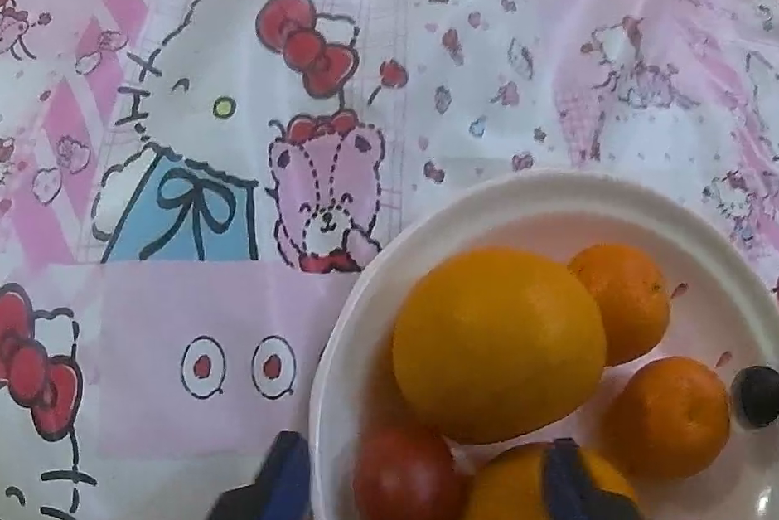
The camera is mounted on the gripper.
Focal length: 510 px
Input: If this photo were flipped top-to-bottom, on which side of centre would the cloth at (x=165, y=52) be: right or left?
Output: left
Input: If the robot turned its wrist camera as little as possible so that the white plate at (x=727, y=322) just slipped out of view, would it turn left or right?
Output: left
Input: Is the horizontal gap from the white plate at (x=727, y=322) to the right edge bigger than half the image width?
Output: no
